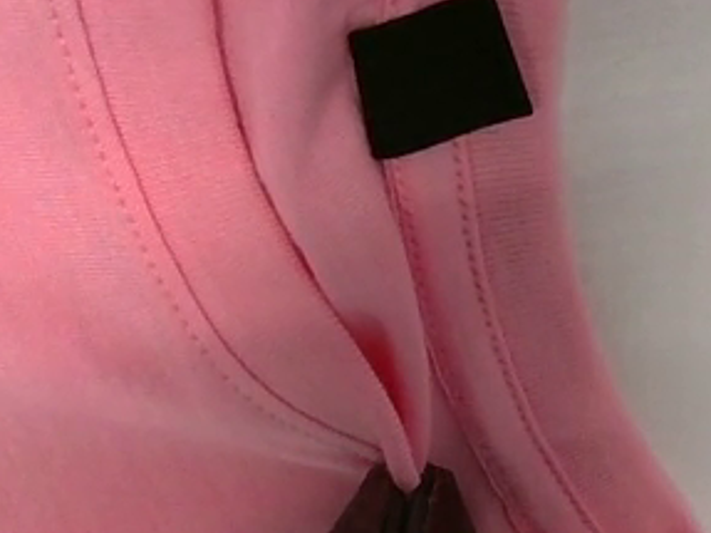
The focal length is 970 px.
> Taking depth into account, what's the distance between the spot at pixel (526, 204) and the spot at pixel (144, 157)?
About 4.8 cm, straight-line.
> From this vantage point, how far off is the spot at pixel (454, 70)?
12.0 cm, roughly.
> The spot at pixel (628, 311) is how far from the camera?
I'd say 13.6 cm.
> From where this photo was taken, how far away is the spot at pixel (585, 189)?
The spot at pixel (585, 189) sits about 13.0 cm away.
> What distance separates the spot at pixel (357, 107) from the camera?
Depth: 12.2 cm.
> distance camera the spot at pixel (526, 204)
The spot at pixel (526, 204) sits about 12.7 cm away.
